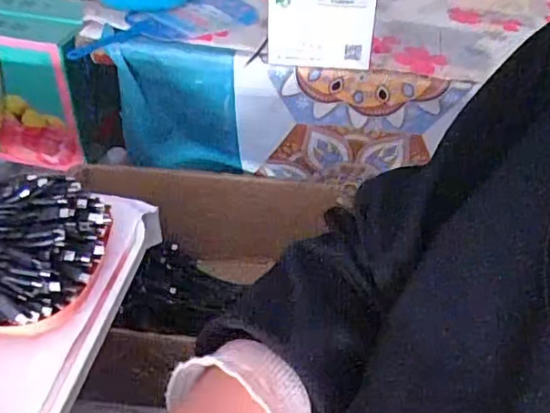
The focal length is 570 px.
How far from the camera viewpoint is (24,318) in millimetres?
393

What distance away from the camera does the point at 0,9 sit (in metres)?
0.902

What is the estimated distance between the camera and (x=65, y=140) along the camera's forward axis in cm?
95.0

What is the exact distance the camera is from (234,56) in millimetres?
683

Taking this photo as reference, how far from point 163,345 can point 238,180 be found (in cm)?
28.2

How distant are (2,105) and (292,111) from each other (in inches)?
19.34

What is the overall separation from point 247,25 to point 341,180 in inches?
9.56

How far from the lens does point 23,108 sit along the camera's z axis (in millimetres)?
926

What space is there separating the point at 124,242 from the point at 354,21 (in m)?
0.353

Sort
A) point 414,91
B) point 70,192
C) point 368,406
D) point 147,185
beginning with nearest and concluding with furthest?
1. point 368,406
2. point 70,192
3. point 414,91
4. point 147,185

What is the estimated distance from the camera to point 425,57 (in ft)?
2.292

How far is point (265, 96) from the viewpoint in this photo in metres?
0.723

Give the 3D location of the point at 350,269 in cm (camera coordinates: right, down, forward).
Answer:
(4.4, 3.7, 33.3)

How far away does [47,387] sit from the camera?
1.282 ft

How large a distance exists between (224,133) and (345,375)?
0.538 meters

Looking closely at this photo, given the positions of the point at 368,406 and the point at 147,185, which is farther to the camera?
the point at 147,185

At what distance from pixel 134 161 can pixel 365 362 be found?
63.5cm

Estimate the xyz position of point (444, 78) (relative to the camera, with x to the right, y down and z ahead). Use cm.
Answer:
(20.4, -15.2, 67.3)

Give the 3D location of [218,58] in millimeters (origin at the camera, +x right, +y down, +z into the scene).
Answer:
(-68, -179, 700)

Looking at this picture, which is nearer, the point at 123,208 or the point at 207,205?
the point at 123,208

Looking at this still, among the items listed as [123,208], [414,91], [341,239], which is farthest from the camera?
[414,91]

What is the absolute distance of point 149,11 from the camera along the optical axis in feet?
2.449

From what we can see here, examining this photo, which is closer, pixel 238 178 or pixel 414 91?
pixel 414 91
